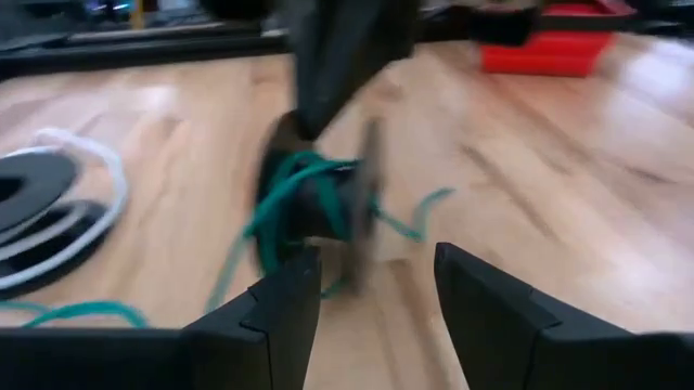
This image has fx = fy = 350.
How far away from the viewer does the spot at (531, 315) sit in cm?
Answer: It's about 6.2cm away.
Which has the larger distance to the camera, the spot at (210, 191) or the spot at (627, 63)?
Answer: The spot at (627, 63), I'd say.
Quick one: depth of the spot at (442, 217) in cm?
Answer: It's 17.8cm away.
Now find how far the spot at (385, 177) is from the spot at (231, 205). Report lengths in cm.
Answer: It's about 8.8cm.
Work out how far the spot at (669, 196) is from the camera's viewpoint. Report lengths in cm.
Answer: Roughly 18.3cm.
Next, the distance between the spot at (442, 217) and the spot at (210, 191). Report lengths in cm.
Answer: The distance is about 13.0cm.
